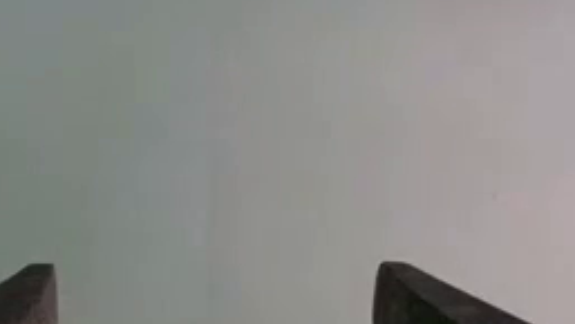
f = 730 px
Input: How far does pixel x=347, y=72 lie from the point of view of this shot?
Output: about 265 mm
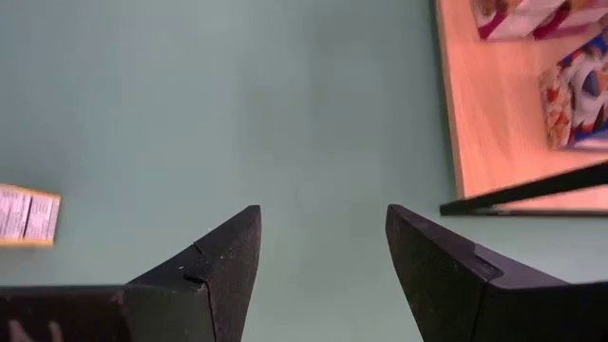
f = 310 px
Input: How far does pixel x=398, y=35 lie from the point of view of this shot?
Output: about 342 mm
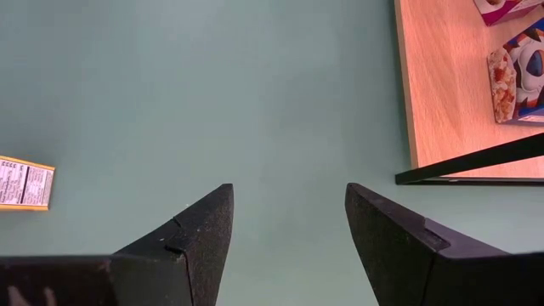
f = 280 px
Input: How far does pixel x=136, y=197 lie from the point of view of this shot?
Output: about 287 mm
